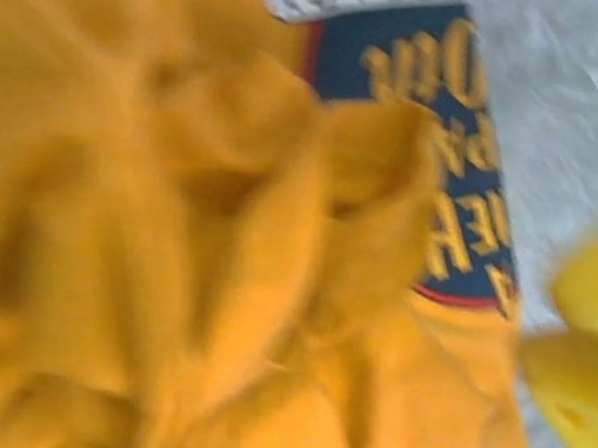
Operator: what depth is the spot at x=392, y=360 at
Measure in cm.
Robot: approx. 22.0cm
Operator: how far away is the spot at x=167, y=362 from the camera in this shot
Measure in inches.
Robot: approx. 5.1in
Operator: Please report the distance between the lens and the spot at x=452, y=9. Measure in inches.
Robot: approx. 11.2in
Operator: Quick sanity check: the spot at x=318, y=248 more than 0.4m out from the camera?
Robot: no
